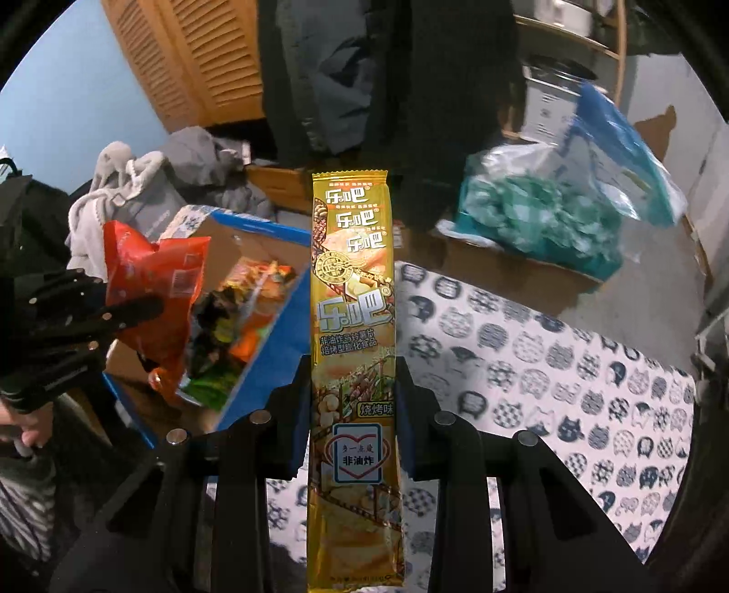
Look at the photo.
Q: Point [489, 205] and point [215, 195]: how much farther off is the second one?
A: Something like 17.7 inches.
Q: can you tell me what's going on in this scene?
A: a black gripper is holding up a snack packet over a table with a patterned cloth. off to the left, another black gripper has a bag by an open box of packaged things. there are clothes, a wooden shutter and a plastic bag of green stuff in the background.
Q: Please tell me whether point [411, 135] or point [409, 260] is farther from the camera.
A: Looks like point [409, 260].
Q: What's farther from the viewpoint: point [292, 203] or the upright gold chip packet near [353, 319]?
A: The farther one is point [292, 203].
Q: What distance is there between the upright gold chip packet near [353, 319] and point [215, 195]?
A: It comes to 37.8 inches.
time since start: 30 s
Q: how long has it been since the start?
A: 30 seconds
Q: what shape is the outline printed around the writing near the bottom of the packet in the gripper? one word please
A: heart
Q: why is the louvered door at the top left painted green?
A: it isn't green, it's an orange-brown wood colour.
